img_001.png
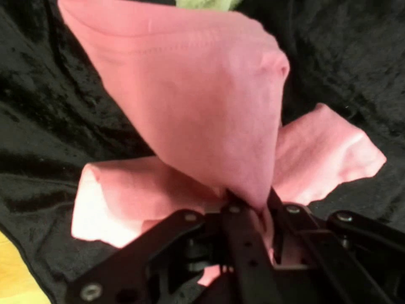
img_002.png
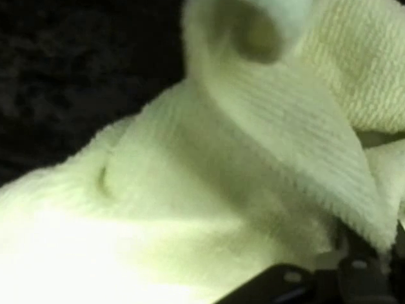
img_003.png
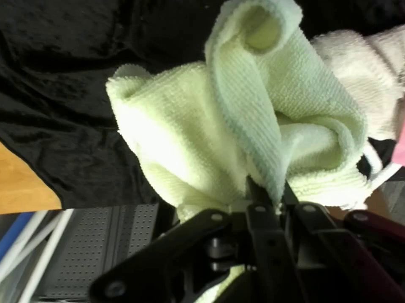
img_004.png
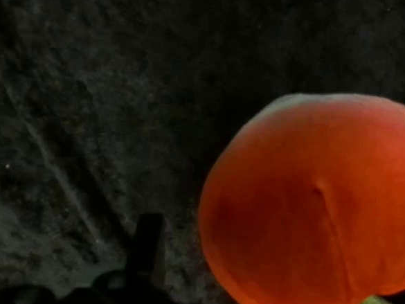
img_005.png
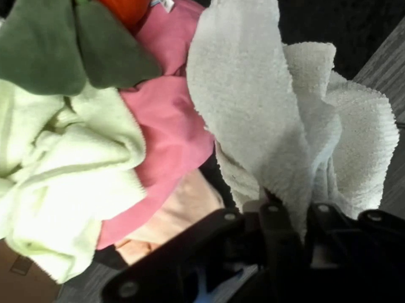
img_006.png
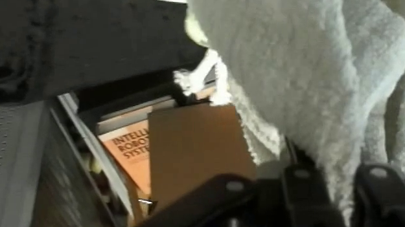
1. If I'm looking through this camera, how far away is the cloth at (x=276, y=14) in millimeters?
144 millimeters
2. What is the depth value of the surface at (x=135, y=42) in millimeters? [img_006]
472 millimeters
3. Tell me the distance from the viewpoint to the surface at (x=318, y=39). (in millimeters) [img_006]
138 millimeters
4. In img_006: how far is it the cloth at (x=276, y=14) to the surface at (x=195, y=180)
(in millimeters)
752 millimeters
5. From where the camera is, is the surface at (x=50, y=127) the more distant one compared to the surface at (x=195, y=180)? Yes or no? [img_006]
Yes
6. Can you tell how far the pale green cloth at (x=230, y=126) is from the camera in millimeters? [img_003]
145 millimeters
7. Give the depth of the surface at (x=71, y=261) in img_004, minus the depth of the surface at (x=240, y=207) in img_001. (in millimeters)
86 millimeters
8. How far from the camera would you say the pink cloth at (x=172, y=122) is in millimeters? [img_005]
278 millimeters
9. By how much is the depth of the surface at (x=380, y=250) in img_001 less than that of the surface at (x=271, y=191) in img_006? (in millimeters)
21 millimeters
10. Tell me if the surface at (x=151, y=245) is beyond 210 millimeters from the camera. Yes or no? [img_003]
No
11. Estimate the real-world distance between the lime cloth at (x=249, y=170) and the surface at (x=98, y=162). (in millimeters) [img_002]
50 millimeters
